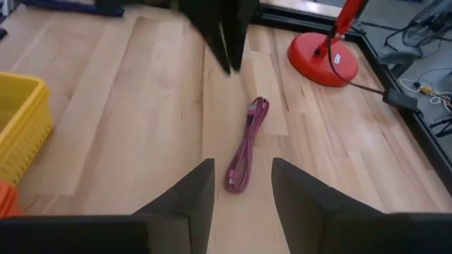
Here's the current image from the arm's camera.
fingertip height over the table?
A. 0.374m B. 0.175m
B
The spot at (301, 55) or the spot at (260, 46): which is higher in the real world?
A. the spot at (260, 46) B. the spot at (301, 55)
B
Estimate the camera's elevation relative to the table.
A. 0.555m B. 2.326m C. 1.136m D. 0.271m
D
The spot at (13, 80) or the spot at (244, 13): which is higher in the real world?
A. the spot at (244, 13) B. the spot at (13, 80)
A
